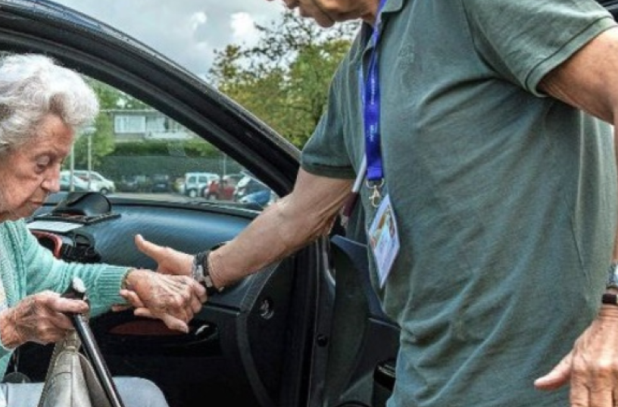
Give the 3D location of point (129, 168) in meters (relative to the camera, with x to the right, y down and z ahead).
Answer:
(-0.48, -0.09, 3.09)

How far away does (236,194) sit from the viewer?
3008 millimetres

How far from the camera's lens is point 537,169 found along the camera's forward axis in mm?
1676

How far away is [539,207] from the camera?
1.67 meters

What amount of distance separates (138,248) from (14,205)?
1.80 feet

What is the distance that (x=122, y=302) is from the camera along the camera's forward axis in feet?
8.92

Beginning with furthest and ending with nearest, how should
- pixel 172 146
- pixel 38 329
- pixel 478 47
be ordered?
1. pixel 172 146
2. pixel 38 329
3. pixel 478 47

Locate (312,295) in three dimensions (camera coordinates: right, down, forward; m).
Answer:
(0.01, 0.22, 2.77)

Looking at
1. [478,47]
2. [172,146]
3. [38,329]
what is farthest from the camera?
[172,146]

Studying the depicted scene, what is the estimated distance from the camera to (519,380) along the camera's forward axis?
5.55 ft

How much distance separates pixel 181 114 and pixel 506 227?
1080 millimetres

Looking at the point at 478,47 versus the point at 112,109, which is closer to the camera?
the point at 478,47

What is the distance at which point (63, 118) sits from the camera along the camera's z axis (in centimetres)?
255

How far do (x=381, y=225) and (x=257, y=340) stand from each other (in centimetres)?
114

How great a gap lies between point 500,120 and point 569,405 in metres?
0.42

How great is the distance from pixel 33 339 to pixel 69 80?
22.2 inches

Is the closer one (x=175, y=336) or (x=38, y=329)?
(x=38, y=329)

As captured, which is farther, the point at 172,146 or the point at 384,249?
the point at 172,146

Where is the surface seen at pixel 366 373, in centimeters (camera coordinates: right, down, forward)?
(13, 37, 254)

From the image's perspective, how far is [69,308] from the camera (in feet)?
7.60

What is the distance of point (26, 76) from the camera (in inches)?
97.4

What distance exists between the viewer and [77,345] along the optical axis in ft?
7.75

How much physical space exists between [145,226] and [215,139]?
26.1 inches
